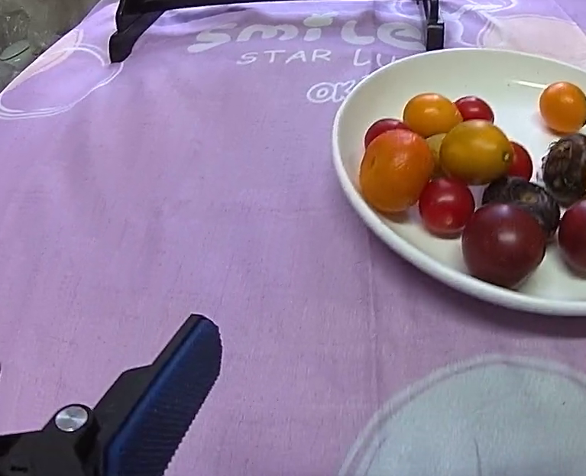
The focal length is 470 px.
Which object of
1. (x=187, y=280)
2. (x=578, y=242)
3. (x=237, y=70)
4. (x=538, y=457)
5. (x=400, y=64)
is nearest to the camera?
(x=538, y=457)

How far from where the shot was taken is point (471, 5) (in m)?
0.462

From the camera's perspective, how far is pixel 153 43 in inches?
18.99

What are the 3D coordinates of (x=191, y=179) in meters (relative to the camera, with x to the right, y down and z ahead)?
(-0.069, -0.038, 0.311)

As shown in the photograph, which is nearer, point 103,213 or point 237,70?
point 103,213

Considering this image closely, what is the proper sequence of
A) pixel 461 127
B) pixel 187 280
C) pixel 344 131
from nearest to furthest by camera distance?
pixel 461 127 < pixel 187 280 < pixel 344 131

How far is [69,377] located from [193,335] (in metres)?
0.152

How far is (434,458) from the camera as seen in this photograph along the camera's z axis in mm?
175

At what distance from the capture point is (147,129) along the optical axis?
35.3cm

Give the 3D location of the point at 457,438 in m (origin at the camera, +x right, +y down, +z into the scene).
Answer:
(0.065, 0.088, 0.179)

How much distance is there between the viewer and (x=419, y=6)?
0.483 metres

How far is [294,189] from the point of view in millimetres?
294

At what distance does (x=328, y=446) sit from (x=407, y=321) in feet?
0.239

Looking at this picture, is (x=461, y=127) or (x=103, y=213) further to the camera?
(x=103, y=213)

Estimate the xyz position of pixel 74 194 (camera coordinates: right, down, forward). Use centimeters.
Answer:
(-15.9, -2.6, 31.1)

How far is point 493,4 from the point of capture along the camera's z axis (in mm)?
464

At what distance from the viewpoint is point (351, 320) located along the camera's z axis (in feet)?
0.741

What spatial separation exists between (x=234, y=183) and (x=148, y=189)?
0.061 meters

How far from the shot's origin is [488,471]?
0.545 ft

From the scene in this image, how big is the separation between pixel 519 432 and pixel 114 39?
1.679 feet

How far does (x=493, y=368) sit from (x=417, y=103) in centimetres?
17.0

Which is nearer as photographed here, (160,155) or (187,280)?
(187,280)

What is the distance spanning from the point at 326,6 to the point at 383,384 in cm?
43.7
